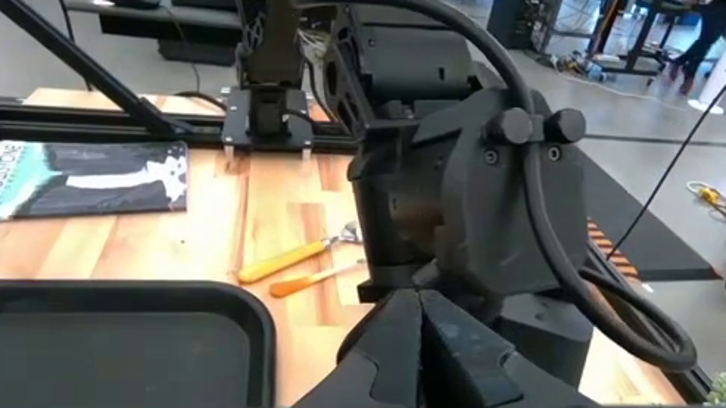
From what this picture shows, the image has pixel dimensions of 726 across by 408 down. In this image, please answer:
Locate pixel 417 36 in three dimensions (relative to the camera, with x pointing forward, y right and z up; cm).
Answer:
(25.0, 2.8, 8.6)

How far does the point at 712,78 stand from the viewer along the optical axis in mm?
4025

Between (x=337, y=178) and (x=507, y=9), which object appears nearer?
(x=337, y=178)

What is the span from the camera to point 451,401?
0.251 feet

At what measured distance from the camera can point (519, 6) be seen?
4.54 metres

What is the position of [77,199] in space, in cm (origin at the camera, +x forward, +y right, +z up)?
(53.4, -31.5, 0.4)

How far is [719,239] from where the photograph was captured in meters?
2.28

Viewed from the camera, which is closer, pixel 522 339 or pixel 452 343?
pixel 452 343

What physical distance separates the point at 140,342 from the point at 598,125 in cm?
357.6

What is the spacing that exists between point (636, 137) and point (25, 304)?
3652 mm

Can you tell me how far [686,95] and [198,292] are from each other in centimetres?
507.5

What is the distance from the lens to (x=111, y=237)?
1.633 feet

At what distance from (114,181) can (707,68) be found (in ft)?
18.51

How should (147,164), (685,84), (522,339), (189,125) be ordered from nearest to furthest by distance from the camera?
(522,339) < (147,164) < (189,125) < (685,84)

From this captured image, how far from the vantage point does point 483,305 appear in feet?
0.62

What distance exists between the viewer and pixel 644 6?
13.598 feet

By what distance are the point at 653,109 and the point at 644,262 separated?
240.0cm

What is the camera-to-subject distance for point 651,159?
2.99 m

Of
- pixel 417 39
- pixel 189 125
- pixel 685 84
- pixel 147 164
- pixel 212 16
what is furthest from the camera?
pixel 685 84

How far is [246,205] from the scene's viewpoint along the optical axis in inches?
22.71

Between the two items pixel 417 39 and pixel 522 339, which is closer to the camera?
pixel 522 339

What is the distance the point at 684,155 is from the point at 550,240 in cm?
364.5

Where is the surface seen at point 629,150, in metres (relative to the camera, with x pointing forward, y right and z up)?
(3.060, 1.729, 0.341)
